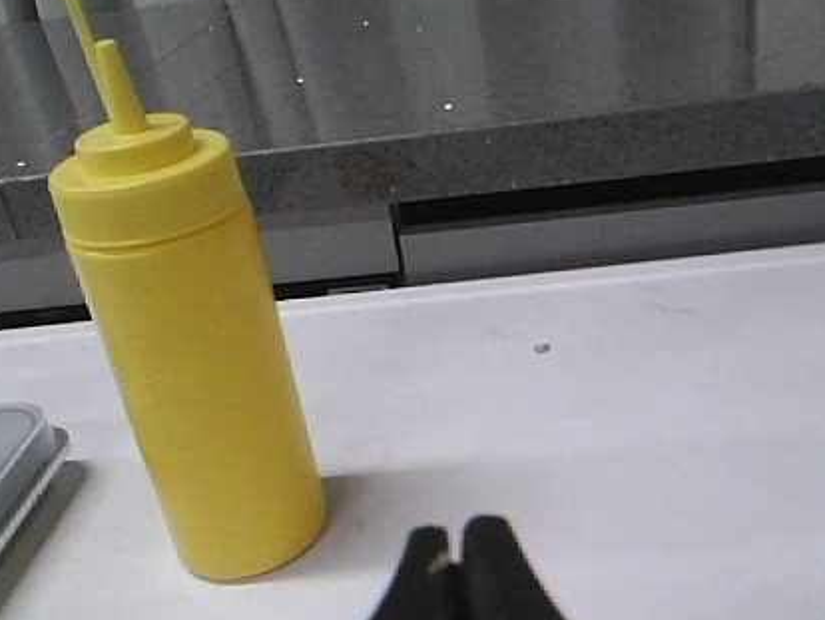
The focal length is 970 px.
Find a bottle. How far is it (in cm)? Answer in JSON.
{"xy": [152, 202], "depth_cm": 30.2}
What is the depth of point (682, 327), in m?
0.502
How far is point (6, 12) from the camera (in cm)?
107.3
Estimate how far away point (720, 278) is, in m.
0.544
